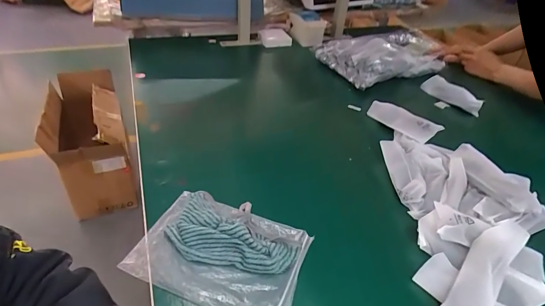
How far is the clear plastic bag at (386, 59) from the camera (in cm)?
92.9
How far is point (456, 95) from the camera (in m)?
0.809
